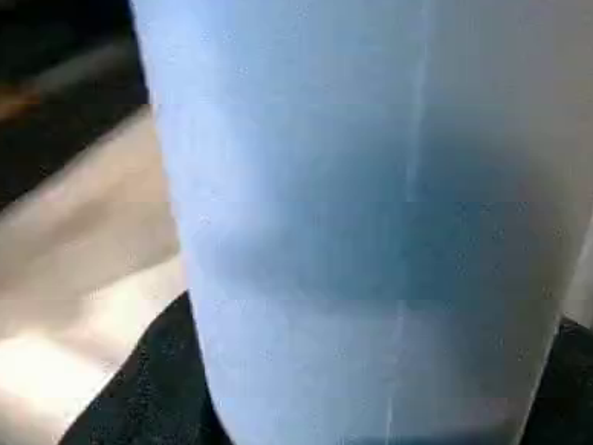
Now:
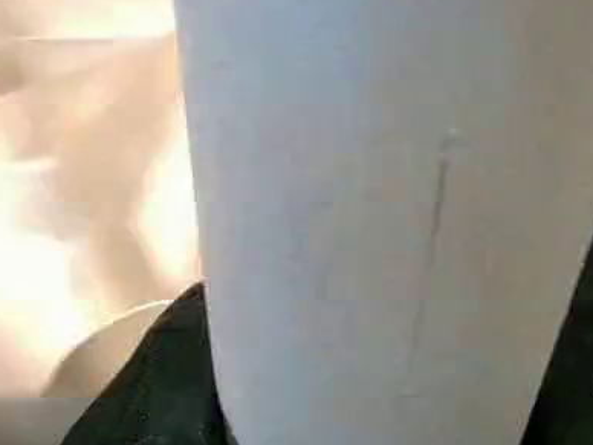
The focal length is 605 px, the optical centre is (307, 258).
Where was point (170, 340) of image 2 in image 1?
on the gripper
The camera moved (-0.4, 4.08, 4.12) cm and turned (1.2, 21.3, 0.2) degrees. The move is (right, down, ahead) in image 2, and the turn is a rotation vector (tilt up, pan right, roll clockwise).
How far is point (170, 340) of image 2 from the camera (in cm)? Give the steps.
Match in image 1: it moves with the camera, so can't triangulate
Estimated depth ~ 7.8 cm
